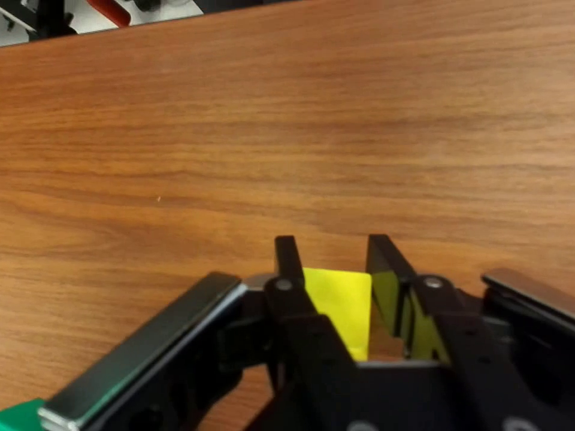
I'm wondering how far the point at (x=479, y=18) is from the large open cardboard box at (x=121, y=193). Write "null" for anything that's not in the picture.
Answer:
null
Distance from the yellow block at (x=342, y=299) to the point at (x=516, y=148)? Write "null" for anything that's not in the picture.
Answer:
101 mm
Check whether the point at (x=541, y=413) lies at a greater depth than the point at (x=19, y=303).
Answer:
No
